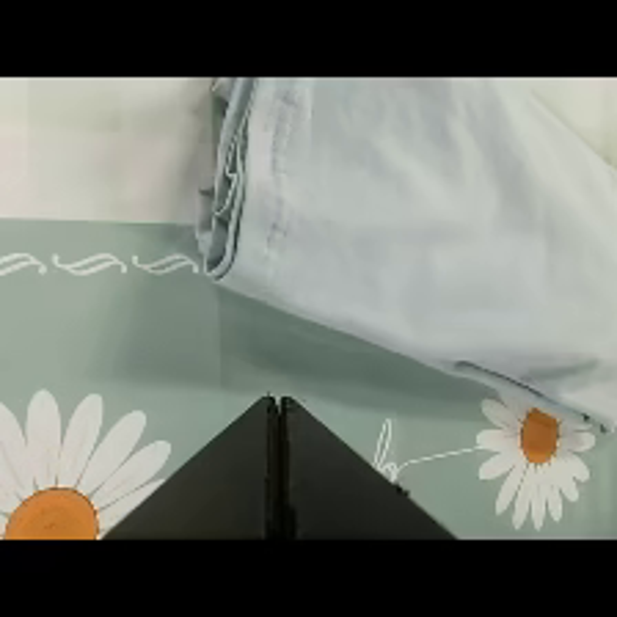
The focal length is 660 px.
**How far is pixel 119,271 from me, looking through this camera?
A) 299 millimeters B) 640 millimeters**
A

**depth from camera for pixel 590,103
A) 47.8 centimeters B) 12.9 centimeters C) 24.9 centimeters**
A

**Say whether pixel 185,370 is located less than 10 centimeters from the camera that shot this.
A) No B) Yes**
A

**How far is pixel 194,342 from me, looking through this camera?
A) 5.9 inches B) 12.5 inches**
B

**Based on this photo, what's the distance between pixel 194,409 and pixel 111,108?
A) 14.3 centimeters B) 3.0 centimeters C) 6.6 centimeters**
A

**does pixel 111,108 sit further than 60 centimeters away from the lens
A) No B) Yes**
A

